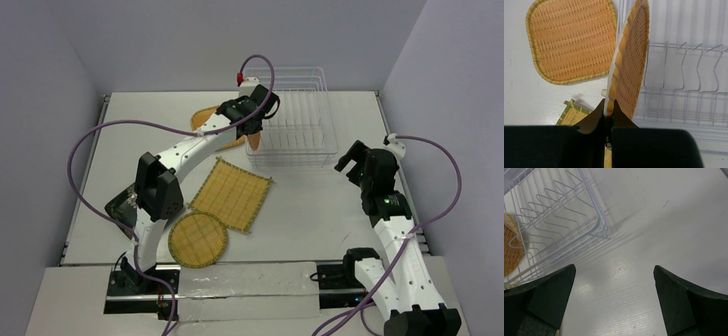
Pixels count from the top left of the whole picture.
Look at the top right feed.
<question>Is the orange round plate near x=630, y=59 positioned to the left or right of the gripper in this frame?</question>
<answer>Right.</answer>
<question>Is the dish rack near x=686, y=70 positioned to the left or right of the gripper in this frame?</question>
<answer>Right.</answer>
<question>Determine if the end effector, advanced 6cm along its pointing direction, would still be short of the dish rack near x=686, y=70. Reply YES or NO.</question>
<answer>YES.</answer>
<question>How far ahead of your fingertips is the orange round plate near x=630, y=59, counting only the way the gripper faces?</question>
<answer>4.9cm.</answer>
